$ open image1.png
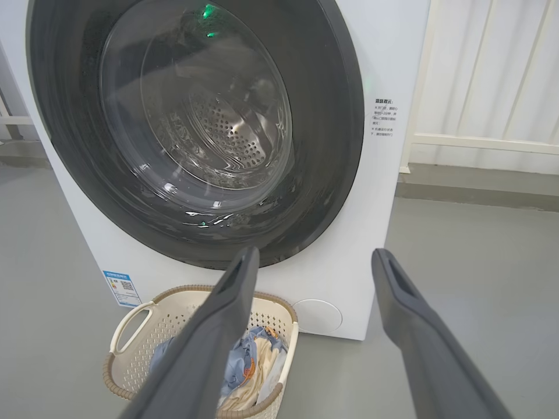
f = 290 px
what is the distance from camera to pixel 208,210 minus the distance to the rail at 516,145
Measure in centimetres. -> -51.4
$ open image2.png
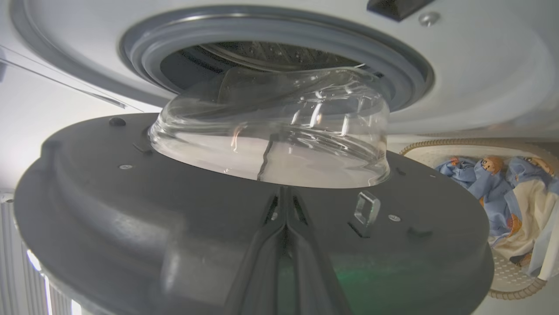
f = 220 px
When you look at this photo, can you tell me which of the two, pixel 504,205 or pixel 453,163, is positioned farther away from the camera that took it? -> pixel 453,163
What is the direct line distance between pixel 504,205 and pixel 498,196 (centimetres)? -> 2.1
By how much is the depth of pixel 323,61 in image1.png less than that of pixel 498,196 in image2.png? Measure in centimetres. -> 7.0
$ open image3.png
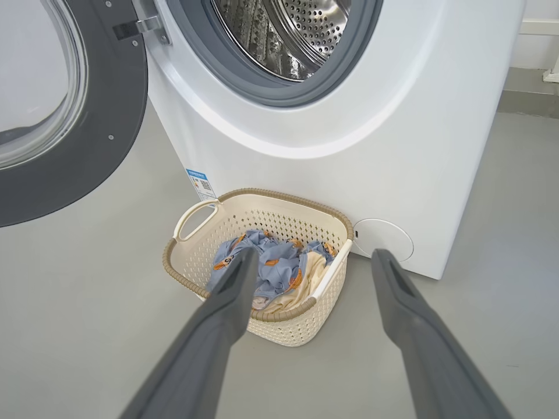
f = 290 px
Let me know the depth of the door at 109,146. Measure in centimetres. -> 46.7
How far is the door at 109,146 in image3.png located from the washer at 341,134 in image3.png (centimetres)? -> 35.8
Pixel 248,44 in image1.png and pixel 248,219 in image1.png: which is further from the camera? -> pixel 248,219 in image1.png
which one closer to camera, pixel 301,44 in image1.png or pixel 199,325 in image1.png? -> pixel 199,325 in image1.png
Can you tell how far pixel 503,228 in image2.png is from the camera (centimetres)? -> 34.7
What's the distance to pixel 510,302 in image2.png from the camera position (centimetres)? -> 36.1
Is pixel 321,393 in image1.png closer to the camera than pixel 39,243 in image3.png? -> Yes.
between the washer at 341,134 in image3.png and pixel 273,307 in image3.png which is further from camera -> pixel 273,307 in image3.png
